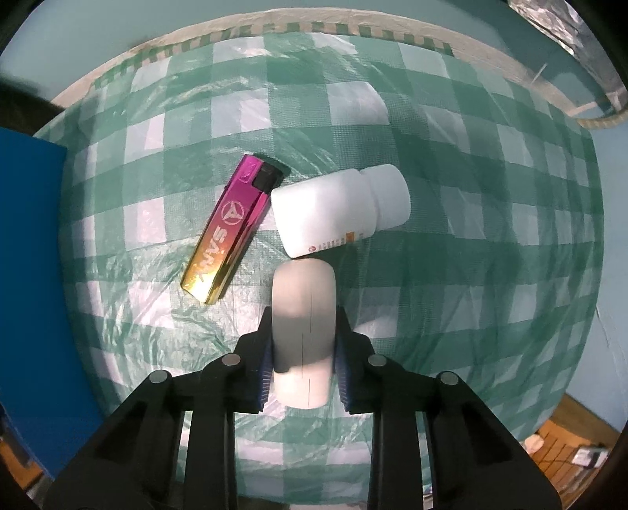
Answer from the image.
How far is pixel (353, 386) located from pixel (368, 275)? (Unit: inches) 2.6 in
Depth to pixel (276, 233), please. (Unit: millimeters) 122 mm
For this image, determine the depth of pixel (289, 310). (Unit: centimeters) 9.7 cm
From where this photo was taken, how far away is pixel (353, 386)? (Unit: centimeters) 6.8 cm
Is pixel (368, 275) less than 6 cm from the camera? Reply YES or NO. NO
